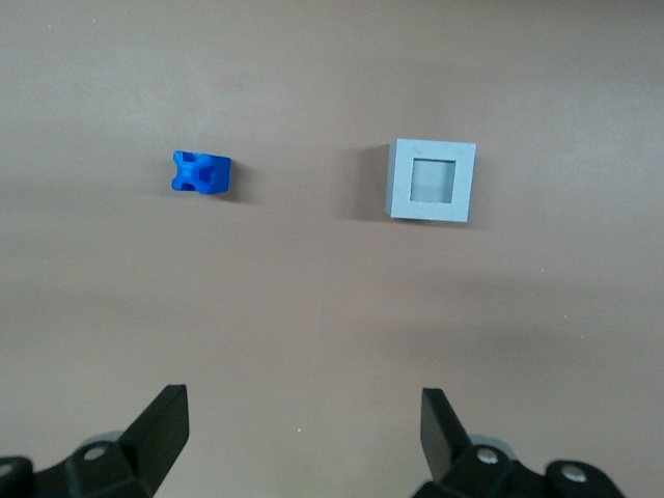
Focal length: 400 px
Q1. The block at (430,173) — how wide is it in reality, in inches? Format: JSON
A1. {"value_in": 3.8}

